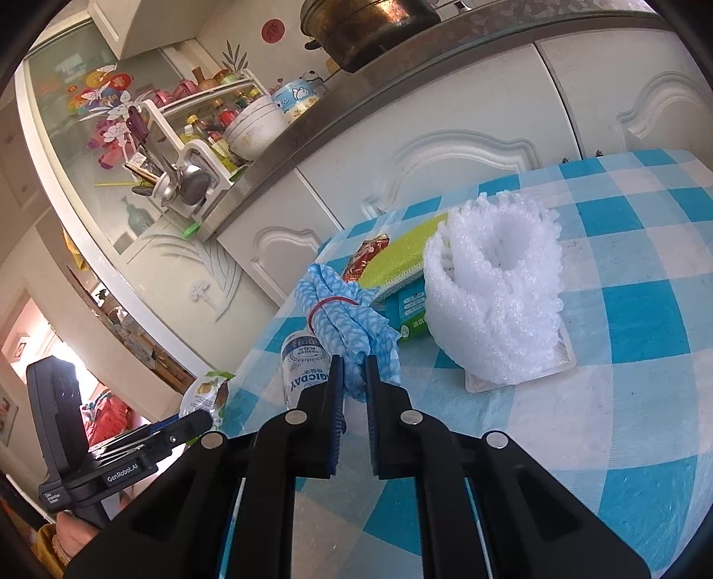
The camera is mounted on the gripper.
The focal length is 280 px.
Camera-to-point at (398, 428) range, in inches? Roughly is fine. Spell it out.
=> Three inches
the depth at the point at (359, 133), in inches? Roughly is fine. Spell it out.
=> Thirteen inches
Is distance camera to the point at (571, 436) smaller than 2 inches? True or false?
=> False
